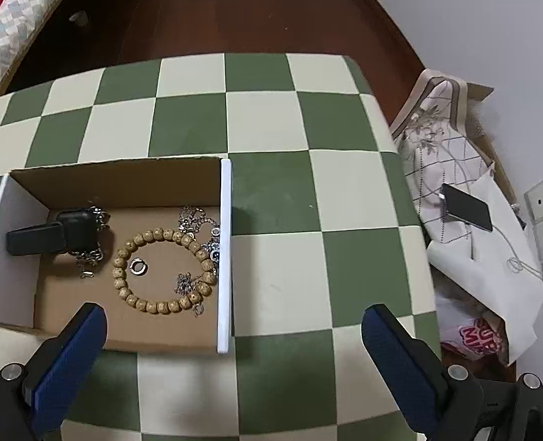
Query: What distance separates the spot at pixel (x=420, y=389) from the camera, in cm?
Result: 7.1cm
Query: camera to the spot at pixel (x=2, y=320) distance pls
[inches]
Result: 6.0in
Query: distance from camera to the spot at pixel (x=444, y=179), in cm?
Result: 57.7cm
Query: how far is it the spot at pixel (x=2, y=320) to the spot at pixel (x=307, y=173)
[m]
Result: 0.282m
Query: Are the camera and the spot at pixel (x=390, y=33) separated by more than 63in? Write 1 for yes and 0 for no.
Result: 0
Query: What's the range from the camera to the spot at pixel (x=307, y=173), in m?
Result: 0.272m
